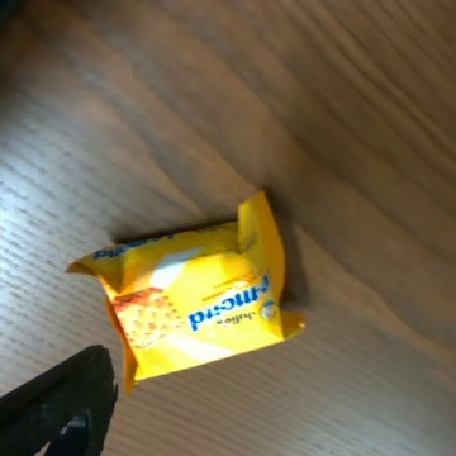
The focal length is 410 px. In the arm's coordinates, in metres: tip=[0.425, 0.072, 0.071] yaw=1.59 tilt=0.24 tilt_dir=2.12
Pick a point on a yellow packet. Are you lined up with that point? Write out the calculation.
Yellow packet: pixel (193, 283)
Where the gripper would land: (252, 278)
Gap right in the image ≈ -0.021 m
Gap up in the image ≈ -0.001 m
Image right, in the arm's axes = (cos(yaw), sin(yaw)) = (cos(1.59), sin(1.59)) = (-0.019, 1.000)
Image up, in the arm's axes = (-sin(yaw), cos(yaw)) = (-1.000, -0.019)
Move = gap right · image right + gap up · image up = -0.021 · (-0.019, 1.000) + (-0.001) · (-1.000, -0.019) = (0.001, -0.021) m
Target = tip + move = (0.425, 0.072) + (0.001, -0.021) = (0.426, 0.051) m
Length of the move = √(0.001² + (-0.021)²) = 0.021 m
Lined up (within 0.02 m)? 0.021 ≥ 0.02, so no
